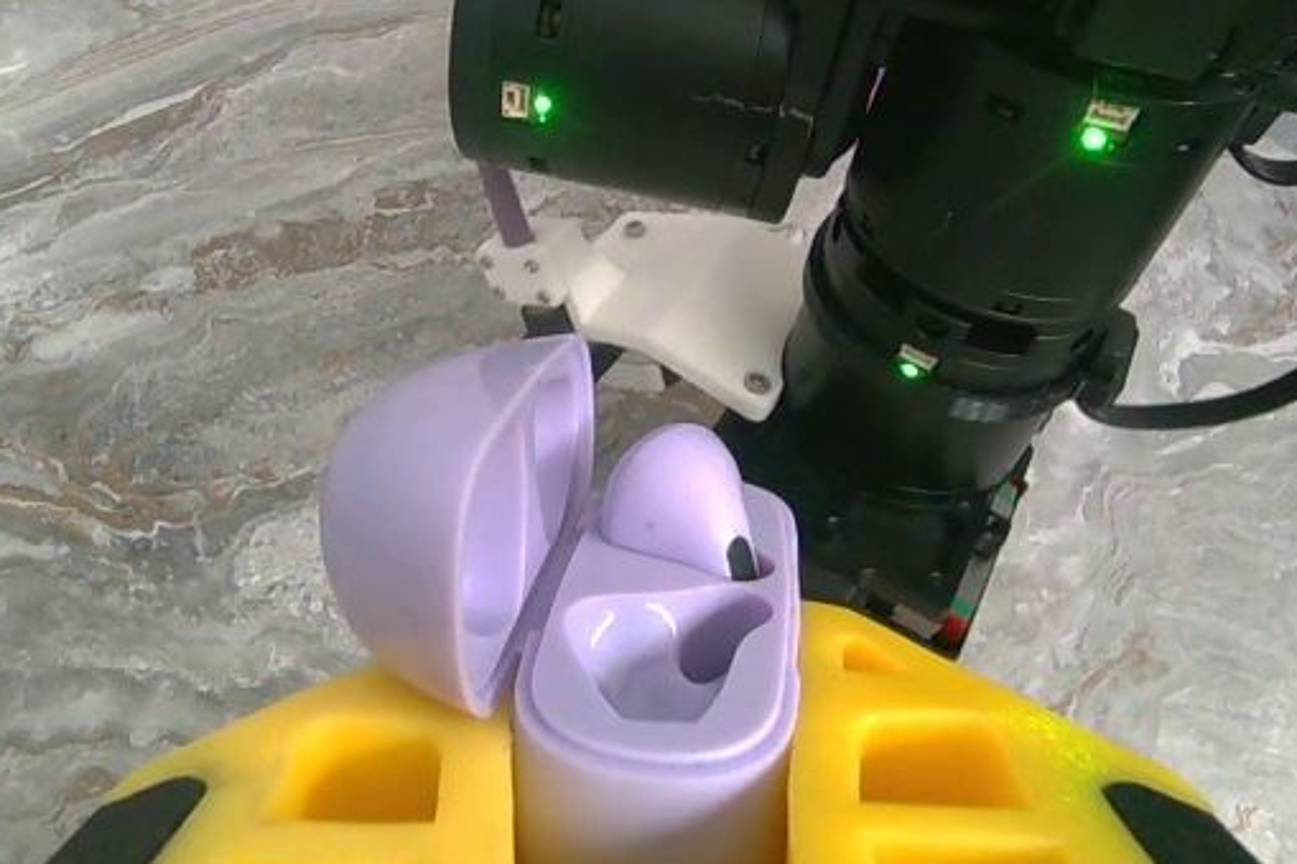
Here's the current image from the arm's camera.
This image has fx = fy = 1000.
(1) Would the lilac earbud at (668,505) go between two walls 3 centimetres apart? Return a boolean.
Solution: True
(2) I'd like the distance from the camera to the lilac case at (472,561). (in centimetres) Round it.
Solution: 7
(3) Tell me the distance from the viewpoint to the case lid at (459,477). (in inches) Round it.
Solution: 3
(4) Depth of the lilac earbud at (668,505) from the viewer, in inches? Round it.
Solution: 3
